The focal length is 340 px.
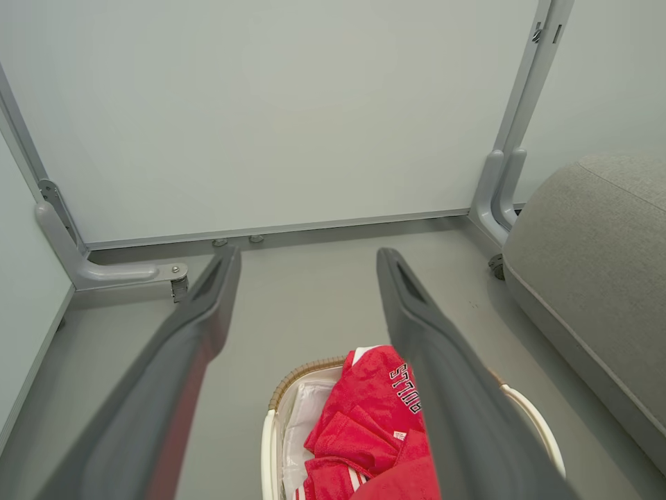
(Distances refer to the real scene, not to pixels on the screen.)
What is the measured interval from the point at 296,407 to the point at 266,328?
245 millimetres

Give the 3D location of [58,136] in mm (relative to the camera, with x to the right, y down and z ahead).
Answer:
(-492, -204, 543)

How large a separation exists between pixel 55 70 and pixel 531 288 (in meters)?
0.887

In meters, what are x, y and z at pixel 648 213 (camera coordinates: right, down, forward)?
(0.408, -0.047, 0.460)

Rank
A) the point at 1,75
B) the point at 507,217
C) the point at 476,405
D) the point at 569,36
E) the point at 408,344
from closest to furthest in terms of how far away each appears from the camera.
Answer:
the point at 476,405
the point at 408,344
the point at 1,75
the point at 569,36
the point at 507,217

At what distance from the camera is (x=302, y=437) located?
427 mm

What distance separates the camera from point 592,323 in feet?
1.710

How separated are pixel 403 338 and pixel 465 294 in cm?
73.2

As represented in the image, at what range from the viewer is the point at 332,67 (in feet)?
1.996

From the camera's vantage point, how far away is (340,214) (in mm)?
816

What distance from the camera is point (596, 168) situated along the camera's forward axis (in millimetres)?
540

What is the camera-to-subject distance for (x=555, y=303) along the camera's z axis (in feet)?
1.900

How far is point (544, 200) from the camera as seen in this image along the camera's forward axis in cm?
59.4

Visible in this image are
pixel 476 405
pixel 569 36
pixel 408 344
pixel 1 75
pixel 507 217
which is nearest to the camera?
pixel 476 405

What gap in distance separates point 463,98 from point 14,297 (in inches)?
34.24

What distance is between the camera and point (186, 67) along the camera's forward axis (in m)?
0.541

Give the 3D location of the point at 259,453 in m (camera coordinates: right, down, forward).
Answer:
(-0.106, 0.294, 0.484)

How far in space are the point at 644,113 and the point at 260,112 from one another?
0.941 m

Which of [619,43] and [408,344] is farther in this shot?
[619,43]

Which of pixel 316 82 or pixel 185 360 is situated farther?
pixel 316 82

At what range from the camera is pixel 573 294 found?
54.4 centimetres

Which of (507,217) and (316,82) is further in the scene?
(507,217)

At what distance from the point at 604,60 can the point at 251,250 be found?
2.937ft
